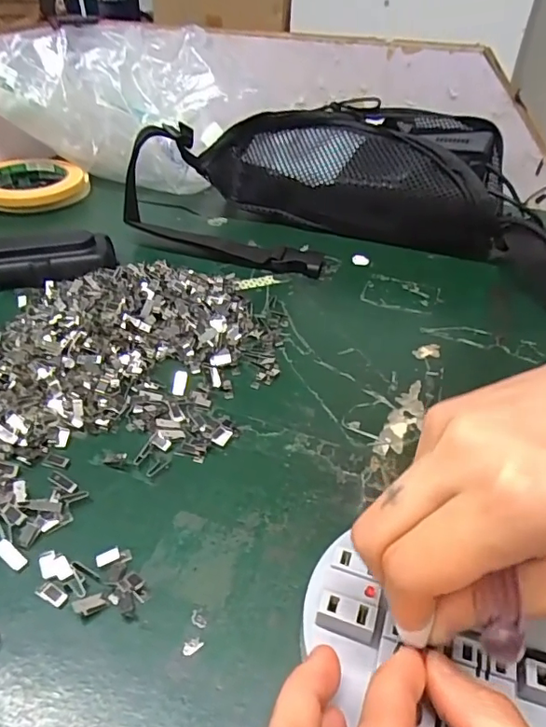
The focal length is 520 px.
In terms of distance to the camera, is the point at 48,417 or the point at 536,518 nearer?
the point at 536,518

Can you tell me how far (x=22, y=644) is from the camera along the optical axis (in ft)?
0.647

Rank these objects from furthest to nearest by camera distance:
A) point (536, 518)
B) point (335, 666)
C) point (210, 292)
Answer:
point (210, 292) → point (335, 666) → point (536, 518)

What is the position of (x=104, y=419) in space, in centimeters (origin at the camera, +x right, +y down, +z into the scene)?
(-9.4, 3.2, 29.1)

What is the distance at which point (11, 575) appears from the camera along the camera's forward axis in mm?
218

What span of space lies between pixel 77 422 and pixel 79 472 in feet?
0.115

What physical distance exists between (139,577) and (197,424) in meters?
0.091

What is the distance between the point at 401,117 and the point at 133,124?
26.1 centimetres

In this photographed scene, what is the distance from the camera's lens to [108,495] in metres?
0.252

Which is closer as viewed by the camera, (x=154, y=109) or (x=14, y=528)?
(x=14, y=528)

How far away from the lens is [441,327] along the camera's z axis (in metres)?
0.371

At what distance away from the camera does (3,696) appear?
0.183m

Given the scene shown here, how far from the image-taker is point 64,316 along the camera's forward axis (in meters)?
0.329

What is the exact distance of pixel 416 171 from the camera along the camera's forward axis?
1.415 feet

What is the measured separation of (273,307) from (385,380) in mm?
104

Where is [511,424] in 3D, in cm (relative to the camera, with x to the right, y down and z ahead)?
(6.8, 1.7, 15.0)

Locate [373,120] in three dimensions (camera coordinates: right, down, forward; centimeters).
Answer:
(8.6, -20.8, 45.9)

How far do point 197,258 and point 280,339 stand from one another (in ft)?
0.453

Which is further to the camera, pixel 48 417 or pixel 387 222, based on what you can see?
pixel 387 222

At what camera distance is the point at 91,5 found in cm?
145.3

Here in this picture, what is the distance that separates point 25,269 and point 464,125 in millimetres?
386

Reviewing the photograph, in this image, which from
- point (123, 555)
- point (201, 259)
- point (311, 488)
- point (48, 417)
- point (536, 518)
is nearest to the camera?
point (536, 518)

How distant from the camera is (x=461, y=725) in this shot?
0.148 metres
